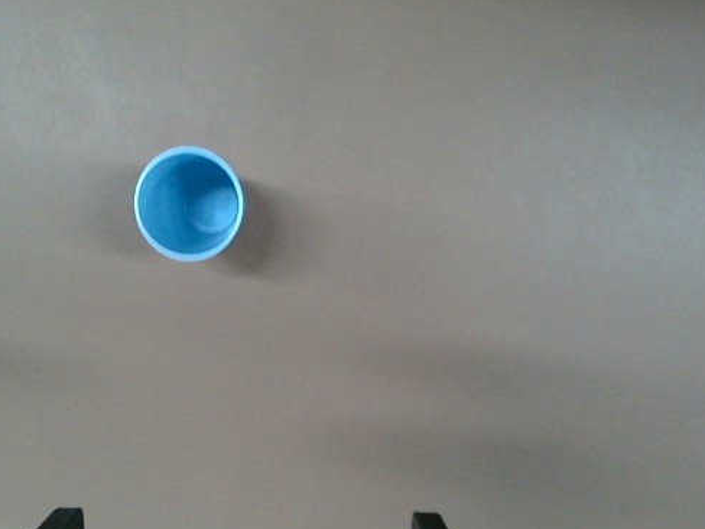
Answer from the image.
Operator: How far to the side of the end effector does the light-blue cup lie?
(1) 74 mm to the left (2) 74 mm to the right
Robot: (1)
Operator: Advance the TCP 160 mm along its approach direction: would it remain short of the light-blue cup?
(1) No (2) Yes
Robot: (2)
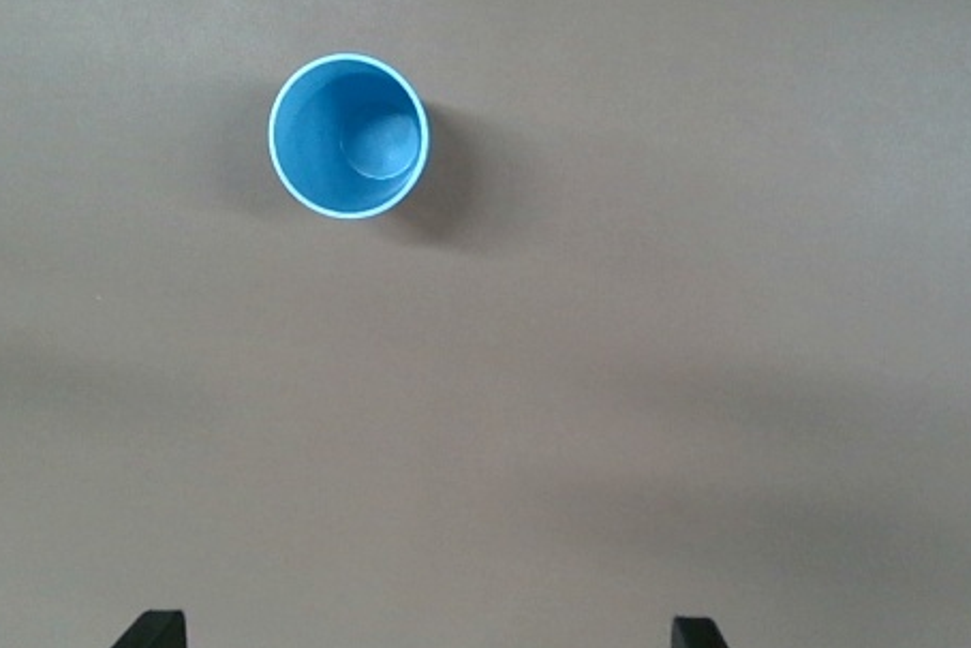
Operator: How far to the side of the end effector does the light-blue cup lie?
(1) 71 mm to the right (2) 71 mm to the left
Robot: (2)
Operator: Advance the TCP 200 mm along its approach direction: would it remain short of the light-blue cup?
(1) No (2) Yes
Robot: (2)
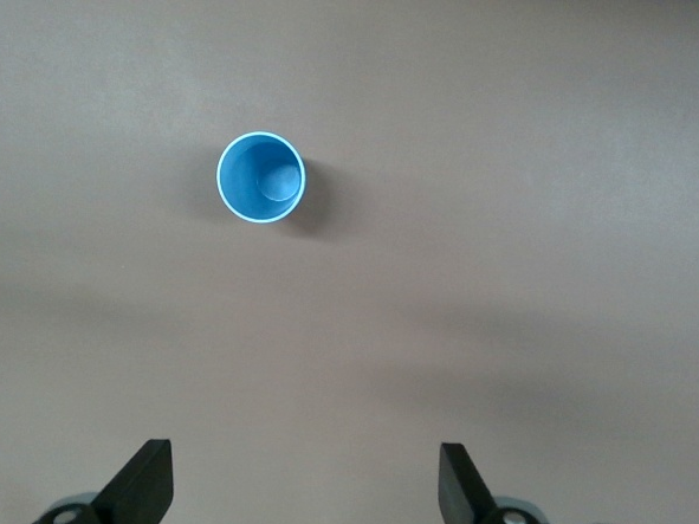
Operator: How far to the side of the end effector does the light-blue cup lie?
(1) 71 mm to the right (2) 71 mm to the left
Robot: (2)
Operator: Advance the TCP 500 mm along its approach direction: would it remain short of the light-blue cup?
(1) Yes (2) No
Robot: (2)
